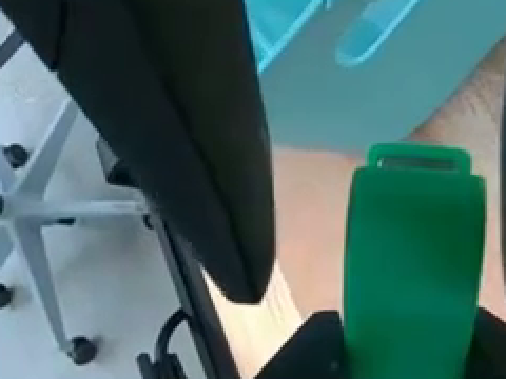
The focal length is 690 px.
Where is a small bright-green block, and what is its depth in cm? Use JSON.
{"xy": [407, 291], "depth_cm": 9.2}
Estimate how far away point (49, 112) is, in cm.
178.9
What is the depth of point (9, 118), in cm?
189.1
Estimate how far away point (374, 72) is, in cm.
21.9
